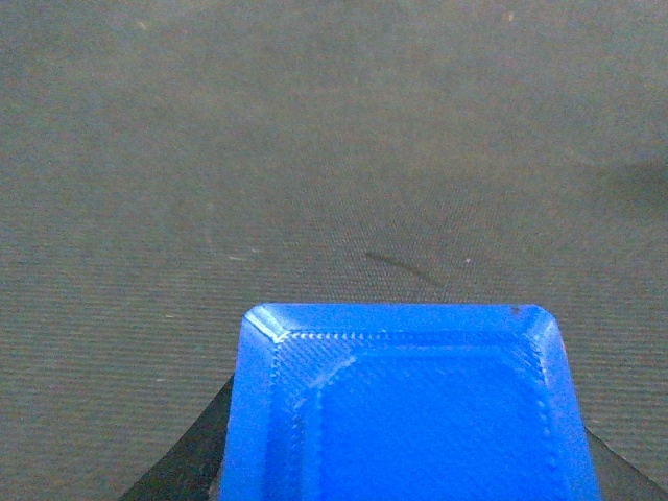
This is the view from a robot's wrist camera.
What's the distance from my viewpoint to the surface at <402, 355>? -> About 6.5 centimeters.
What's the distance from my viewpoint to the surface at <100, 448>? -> About 15.4 centimeters.
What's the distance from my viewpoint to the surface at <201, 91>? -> About 28.5 centimeters.
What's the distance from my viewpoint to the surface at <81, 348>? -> About 17.6 centimeters.
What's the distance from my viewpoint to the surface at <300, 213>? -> About 21.5 centimeters.
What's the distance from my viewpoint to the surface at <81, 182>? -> About 23.4 centimeters.
